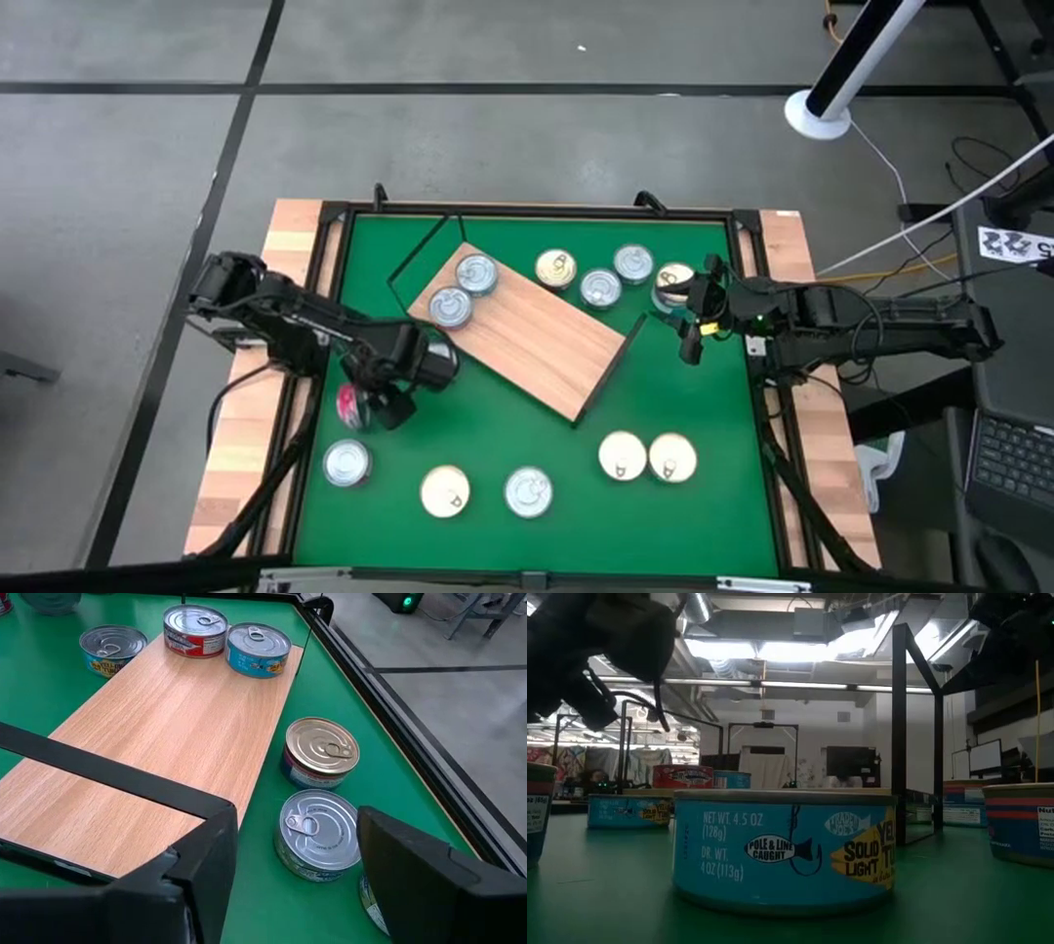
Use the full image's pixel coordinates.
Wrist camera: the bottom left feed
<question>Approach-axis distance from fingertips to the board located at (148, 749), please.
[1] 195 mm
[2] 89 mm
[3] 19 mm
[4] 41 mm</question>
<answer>1</answer>
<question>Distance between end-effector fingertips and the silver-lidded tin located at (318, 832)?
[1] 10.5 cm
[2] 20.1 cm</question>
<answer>2</answer>
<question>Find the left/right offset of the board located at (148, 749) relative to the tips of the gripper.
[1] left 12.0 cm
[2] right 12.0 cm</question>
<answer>1</answer>
